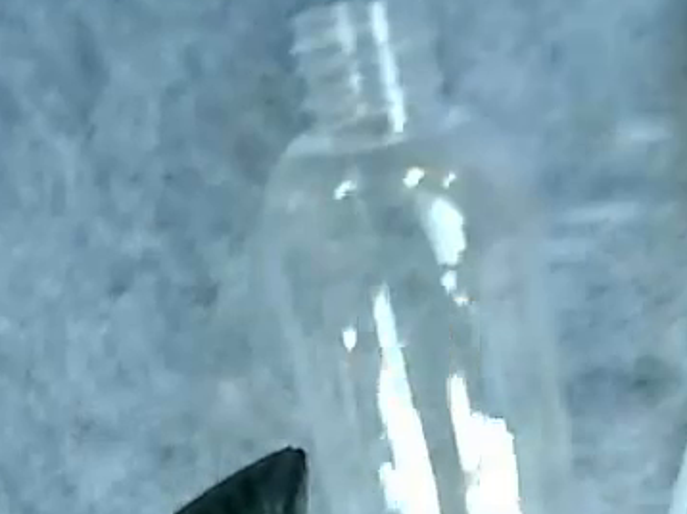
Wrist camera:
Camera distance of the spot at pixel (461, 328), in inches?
6
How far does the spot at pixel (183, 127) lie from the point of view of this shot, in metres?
0.15
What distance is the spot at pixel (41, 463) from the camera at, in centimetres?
18
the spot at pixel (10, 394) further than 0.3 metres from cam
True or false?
false
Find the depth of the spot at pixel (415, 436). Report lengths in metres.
0.15
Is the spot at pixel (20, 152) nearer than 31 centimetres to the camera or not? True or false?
true
